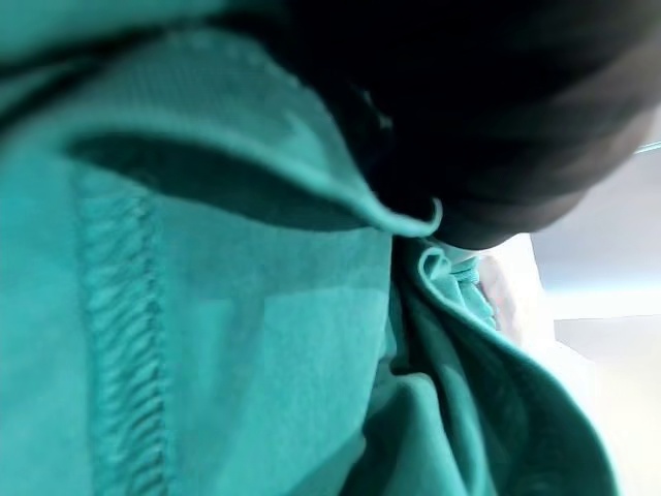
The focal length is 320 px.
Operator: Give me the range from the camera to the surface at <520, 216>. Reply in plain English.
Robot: The depth at the surface at <520, 216> is 8.9 cm.
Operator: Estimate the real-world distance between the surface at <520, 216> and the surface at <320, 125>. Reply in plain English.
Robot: The vector from the surface at <520, 216> to the surface at <320, 125> has a length of 5.9 cm.
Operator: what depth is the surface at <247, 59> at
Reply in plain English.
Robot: The camera's distance to the surface at <247, 59> comes out to 6.0 cm.
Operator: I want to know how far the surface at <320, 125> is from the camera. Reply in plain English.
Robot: Along the camera's viewing axis, the surface at <320, 125> is 6.7 cm out.
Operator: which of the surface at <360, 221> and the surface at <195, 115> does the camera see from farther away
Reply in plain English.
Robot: Of the surface at <360, 221> and the surface at <195, 115>, the camera is farther from the surface at <360, 221>.
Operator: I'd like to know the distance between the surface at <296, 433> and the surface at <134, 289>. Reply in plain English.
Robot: The distance of the surface at <296, 433> from the surface at <134, 289> is about 3.6 cm.
